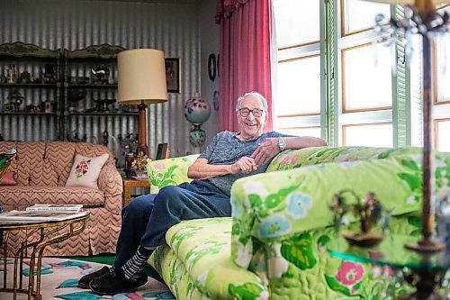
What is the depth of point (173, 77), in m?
7.062
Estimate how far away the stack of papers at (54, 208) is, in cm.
327.7
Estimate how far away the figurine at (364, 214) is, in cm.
144.4
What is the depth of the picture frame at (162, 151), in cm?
558.8
